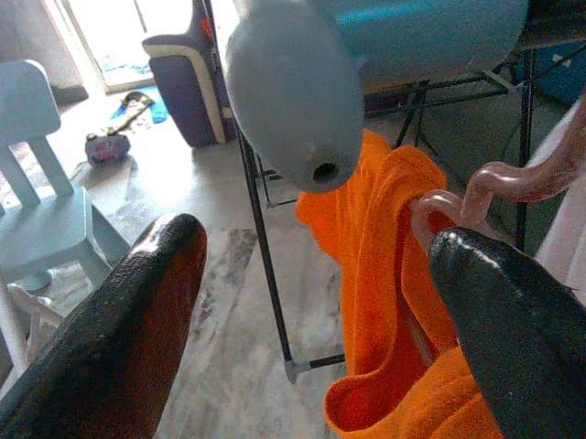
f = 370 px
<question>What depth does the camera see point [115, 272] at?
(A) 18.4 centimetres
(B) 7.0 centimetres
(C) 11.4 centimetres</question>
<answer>B</answer>
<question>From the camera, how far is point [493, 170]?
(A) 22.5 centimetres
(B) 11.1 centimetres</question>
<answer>B</answer>
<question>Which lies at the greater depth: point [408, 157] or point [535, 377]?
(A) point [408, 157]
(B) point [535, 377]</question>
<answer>A</answer>
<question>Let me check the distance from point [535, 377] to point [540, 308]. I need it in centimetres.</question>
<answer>1.2 centimetres</answer>
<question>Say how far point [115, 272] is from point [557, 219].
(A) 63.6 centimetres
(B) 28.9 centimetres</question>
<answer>B</answer>
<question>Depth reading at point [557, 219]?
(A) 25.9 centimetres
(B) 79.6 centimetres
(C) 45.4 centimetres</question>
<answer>A</answer>
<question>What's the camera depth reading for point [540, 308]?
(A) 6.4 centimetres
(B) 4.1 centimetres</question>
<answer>A</answer>
